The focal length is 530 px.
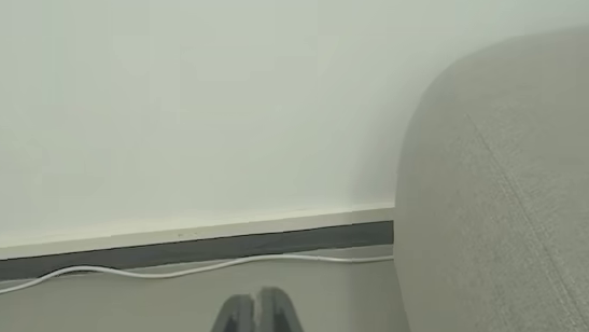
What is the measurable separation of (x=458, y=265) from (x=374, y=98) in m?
0.38

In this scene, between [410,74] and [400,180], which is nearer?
[400,180]

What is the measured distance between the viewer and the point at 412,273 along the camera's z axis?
1.636 ft

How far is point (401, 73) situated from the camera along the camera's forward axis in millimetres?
702

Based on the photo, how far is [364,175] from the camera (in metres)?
0.78

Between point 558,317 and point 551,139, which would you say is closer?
point 558,317

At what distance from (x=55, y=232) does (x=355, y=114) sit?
0.51m

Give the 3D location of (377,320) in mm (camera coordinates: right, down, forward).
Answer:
(112, 210, 710)

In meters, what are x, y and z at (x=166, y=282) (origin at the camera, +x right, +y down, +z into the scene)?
(-0.207, 0.186, 0.818)

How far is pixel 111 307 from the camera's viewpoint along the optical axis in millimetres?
781

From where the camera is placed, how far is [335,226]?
2.673 ft

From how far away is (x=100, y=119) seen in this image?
0.72m

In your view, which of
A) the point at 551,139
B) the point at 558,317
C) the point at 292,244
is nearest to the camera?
the point at 558,317

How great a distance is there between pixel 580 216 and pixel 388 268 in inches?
20.26

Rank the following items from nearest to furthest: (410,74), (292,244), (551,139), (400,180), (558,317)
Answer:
1. (558,317)
2. (551,139)
3. (400,180)
4. (410,74)
5. (292,244)

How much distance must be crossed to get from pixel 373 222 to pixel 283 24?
0.32 m

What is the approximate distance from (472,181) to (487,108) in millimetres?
72

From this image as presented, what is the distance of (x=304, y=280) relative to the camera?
79.1cm

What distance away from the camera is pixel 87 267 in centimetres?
85.0

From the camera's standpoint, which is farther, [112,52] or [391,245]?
[391,245]

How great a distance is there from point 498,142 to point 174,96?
0.44 metres

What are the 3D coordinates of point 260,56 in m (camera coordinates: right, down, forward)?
(-0.045, -0.132, 0.684)

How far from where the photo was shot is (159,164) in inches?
30.05
